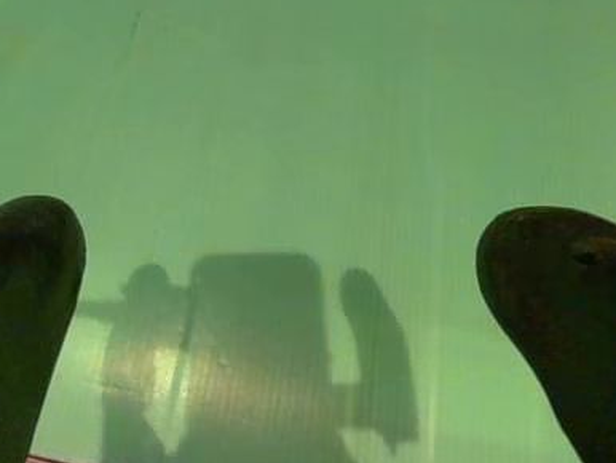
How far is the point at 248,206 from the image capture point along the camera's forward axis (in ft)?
0.857

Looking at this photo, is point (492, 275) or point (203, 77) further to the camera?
point (203, 77)

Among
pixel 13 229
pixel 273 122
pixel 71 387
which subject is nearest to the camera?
pixel 13 229

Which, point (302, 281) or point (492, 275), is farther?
point (302, 281)

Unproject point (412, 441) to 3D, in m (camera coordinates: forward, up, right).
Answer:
(0.226, -0.070, 0.034)

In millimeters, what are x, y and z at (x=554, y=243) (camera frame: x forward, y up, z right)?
(89, -1, 32)

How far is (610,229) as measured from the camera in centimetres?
8.9

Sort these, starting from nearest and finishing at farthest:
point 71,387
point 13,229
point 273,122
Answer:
point 13,229 → point 71,387 → point 273,122

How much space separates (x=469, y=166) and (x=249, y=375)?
0.126 metres

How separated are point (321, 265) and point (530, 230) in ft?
0.523

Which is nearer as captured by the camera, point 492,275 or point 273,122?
point 492,275

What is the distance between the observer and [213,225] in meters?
0.256

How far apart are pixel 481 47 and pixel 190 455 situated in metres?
0.222

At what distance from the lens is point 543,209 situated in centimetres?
10.1

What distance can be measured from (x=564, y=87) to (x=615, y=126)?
0.028m

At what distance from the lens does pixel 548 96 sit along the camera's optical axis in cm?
29.9

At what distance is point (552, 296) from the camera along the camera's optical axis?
0.292 ft

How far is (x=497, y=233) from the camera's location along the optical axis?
0.103 metres

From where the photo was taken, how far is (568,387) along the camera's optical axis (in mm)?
89

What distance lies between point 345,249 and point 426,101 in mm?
84

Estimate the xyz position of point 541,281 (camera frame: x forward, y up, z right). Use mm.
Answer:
(91, -7, 31)

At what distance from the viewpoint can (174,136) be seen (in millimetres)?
274

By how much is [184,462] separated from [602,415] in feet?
0.535
